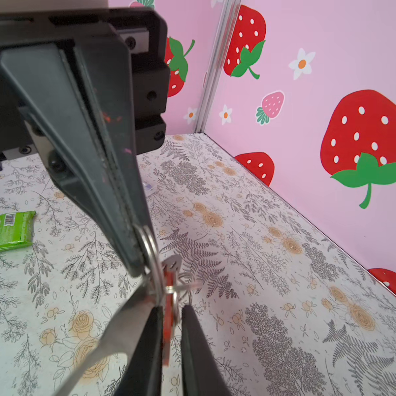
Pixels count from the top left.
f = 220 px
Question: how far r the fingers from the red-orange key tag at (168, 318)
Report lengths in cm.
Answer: Estimated at 0.9 centimetres.

